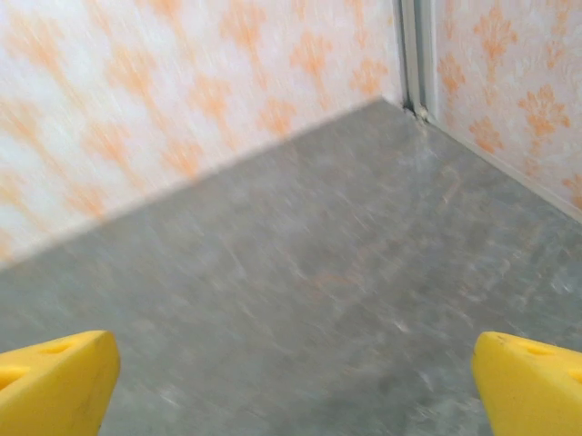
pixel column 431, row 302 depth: 0.270m
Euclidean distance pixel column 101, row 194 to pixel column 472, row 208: 0.458m
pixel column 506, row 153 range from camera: 0.410m
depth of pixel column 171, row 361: 0.299m
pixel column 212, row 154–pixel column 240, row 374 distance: 0.318m
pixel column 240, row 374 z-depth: 0.272m
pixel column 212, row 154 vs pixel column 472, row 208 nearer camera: pixel column 472, row 208
